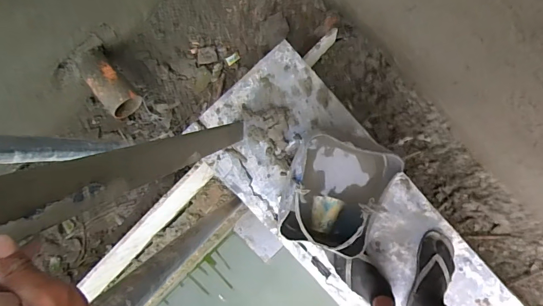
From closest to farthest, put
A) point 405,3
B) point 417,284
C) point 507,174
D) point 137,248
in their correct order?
point 405,3
point 417,284
point 507,174
point 137,248

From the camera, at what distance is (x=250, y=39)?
133.1 cm

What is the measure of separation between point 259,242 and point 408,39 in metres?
0.965

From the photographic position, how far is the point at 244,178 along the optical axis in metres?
1.101

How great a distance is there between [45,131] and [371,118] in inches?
47.53

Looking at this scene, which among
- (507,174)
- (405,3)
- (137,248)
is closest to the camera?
(405,3)

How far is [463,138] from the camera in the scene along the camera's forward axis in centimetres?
129.0

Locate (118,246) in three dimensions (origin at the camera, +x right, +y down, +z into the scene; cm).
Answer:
(-46.6, 28.6, 114.7)

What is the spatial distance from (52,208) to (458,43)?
2.744 ft

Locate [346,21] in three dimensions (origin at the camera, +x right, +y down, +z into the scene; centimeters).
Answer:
(25.1, -43.7, 125.3)

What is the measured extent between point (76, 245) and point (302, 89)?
1.175 metres

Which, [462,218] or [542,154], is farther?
[462,218]

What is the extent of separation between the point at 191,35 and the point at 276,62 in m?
0.465

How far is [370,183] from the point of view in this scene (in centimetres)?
99.5

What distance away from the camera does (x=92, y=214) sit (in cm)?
152.6

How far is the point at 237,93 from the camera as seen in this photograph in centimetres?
107.7

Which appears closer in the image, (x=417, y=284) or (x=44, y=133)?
(x=417, y=284)

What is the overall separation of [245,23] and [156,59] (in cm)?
36.7

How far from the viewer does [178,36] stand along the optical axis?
138.5 cm

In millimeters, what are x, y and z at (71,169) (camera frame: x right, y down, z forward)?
(-189, 15, 354)

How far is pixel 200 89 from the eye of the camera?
138.2cm

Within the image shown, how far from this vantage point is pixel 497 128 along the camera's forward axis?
99.8 centimetres
